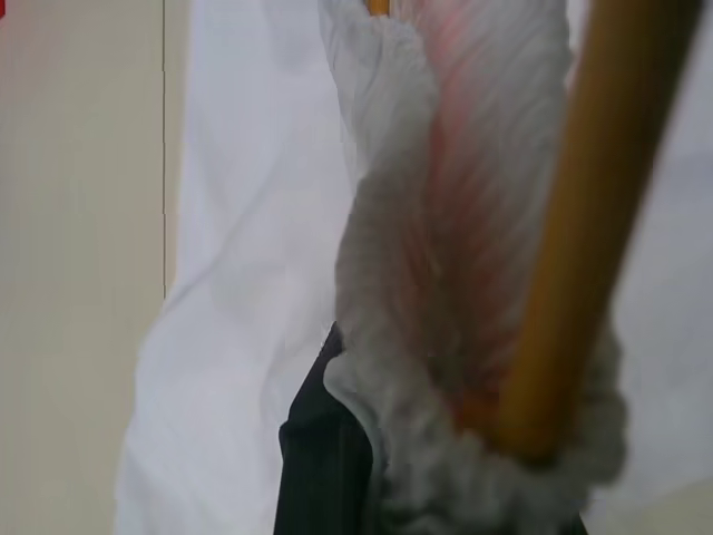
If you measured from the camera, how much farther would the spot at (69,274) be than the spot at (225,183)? Close to 7.0 centimetres.
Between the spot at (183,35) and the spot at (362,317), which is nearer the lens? The closer one is the spot at (362,317).
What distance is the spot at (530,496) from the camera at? Maybe 7.4 centimetres.
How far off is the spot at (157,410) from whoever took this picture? Approximately 24.1 centimetres.
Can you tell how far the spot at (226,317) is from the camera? It's 22.4 centimetres away.
